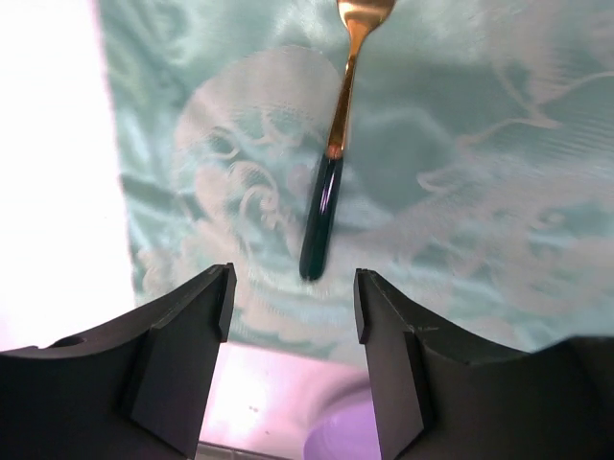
**Question:** How far do the fingertips need to slide left or right to match up with the blue cloth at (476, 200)?
A: left: 9 centimeters
B: right: 9 centimeters
**Answer:** B

**Question:** How far past the fingertips, in the pointing direction, is the blue cloth?
A: 5 centimeters
B: 15 centimeters
C: 8 centimeters
**Answer:** A

